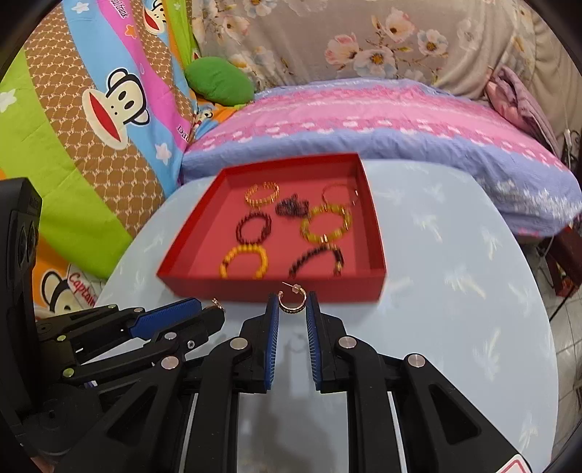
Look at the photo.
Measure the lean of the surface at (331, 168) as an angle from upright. 3°
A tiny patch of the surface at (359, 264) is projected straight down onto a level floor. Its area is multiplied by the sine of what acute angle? 88°
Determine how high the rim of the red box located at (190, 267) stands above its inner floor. 5 cm
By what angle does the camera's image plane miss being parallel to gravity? 43°
